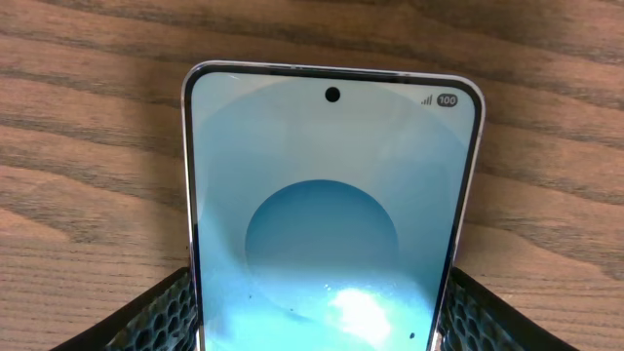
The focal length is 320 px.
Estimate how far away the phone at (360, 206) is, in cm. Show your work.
Physical size: about 6.9 cm
Opposite edges: (188, 206), (463, 206)
Size in pixels = 463 - 188 = 275 px
Distance from the camera = focal length * physical size / size in pixels = 320 * 6.9 / 275 = 8.0 cm
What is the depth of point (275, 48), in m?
0.076
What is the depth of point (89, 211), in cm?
9.0
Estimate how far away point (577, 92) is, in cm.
7.9
